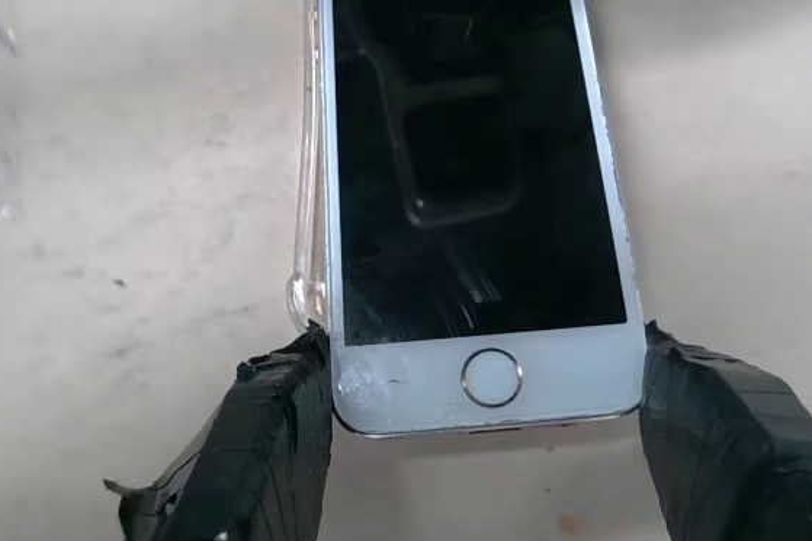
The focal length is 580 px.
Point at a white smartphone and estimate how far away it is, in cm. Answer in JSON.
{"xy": [484, 303], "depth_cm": 10.2}
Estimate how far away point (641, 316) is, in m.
0.101
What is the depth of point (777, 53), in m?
0.126
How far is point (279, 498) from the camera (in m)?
0.068
